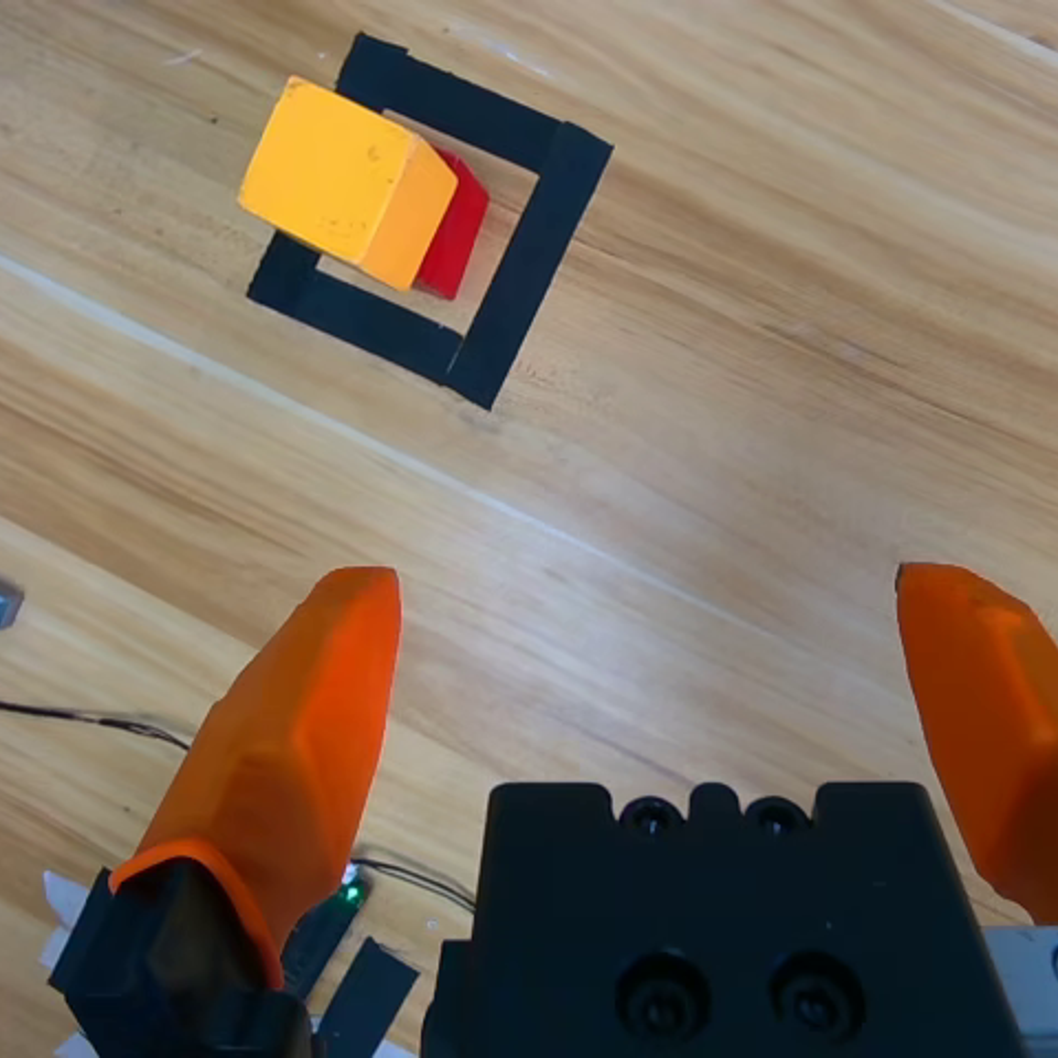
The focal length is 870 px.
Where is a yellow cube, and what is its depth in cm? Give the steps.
Location: (342, 177)
Edges: (264, 139), (437, 226)
Span in the image = sqrt((437 - 264)^2 + (226 - 139)^2) = 194 px
Actual span ≈ 5.2 cm
Distance = focal length * actual span / span in the image = 870 * 5.2 / 194 = 23.3 cm
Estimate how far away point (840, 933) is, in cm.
6.9
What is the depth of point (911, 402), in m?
0.298
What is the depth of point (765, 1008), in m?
0.064
